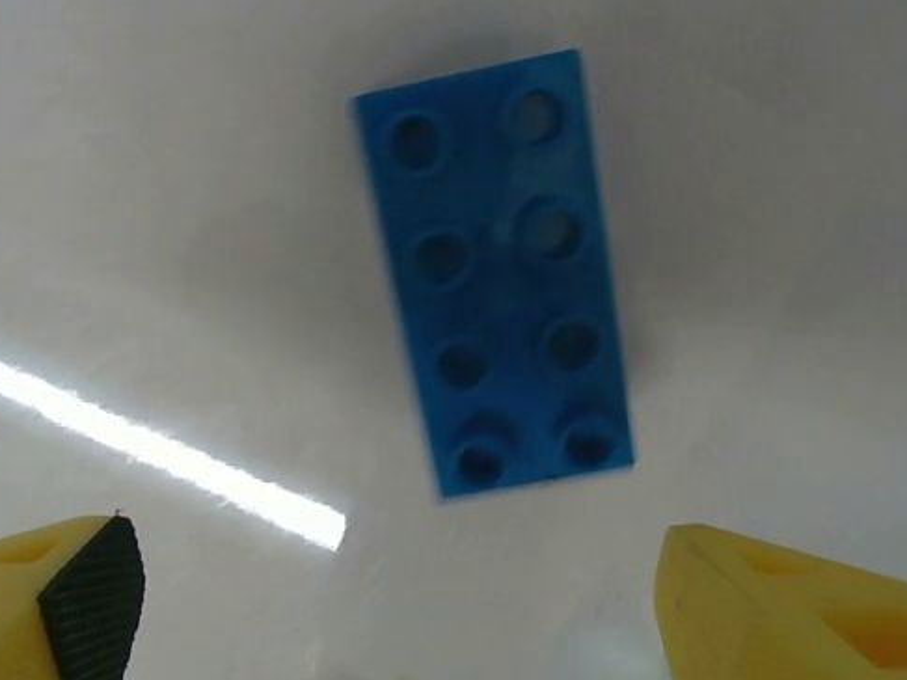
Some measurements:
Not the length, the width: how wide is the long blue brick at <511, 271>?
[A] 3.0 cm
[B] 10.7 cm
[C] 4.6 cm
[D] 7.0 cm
A
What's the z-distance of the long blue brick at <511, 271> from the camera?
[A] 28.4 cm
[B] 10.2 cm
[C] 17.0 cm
B
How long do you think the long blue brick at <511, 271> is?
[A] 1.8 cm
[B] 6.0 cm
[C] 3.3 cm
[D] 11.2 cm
B
